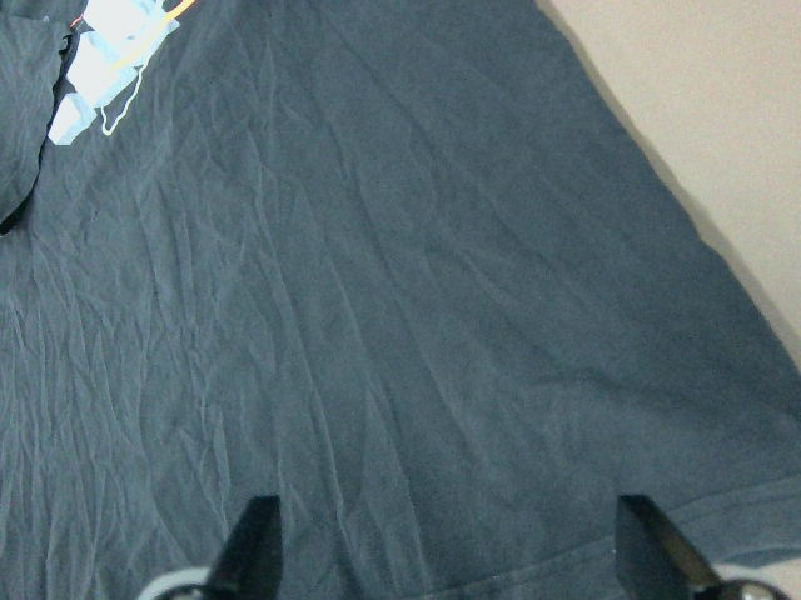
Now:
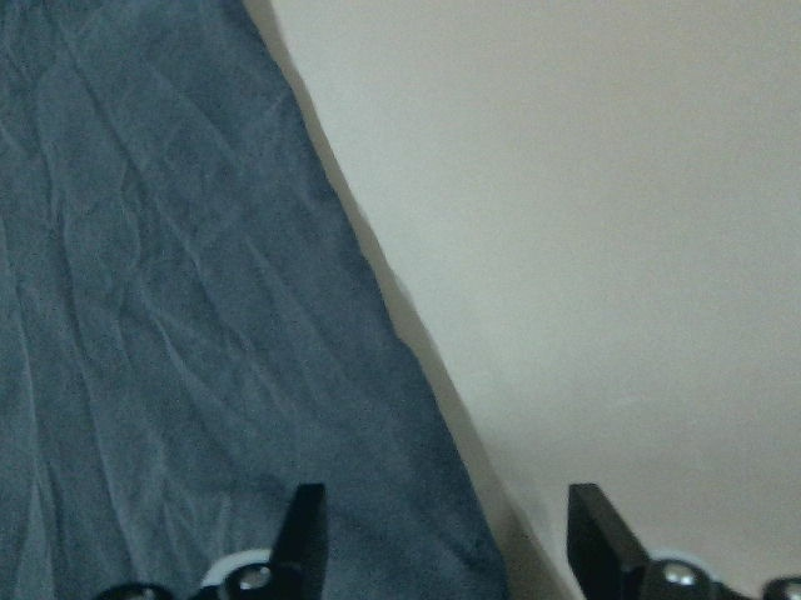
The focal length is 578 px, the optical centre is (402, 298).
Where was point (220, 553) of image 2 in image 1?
[557, 429]
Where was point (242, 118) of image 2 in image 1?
[521, 72]
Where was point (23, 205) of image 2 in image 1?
[318, 169]
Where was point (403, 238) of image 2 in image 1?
[699, 160]
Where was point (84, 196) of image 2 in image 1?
[376, 156]
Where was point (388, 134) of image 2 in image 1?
[672, 71]
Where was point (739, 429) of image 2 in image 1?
out of view
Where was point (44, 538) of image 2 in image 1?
[384, 433]
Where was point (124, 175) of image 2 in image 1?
[412, 134]
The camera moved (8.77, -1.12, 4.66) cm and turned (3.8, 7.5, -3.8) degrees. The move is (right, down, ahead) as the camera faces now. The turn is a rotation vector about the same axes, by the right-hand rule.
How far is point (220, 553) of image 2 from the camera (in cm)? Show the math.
Match in image 1: (557, 429)
Lens distortion: small
Corrected for the turn = (557, 429) rotated by (-3.8, -7.5, 3.8) degrees = (470, 474)
Shift in x = 470 - 220 = 250 px
Pixels from centre = 470 - 402 = 68 px
Depth = (focal length × move right - pixels from centre × move ahead) / shift = (578 × 8.77 - 68 × 4.66) / 250 = (5069.06 - 316.88) / 250 = 4752.18 / 250 = 19.0 cm
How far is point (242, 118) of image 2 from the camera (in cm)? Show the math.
Match in image 1: (521, 72)
Lens distortion: small
Corrected for the turn = (521, 72) rotated by (-3.8, -7.5, 3.8) degrees = (455, 125)
Shift in x = 455 - 242 = 213 px
Pixels from centre = 455 - 402 = 53 px
Depth = (focal length × move right - pixels from centre × move ahead) / shift = (578 × 8.77 - 53 × 4.66) / 213 = (5069.06 - 246.98) / 213 = 4822.08 / 213 = 22.6 cm
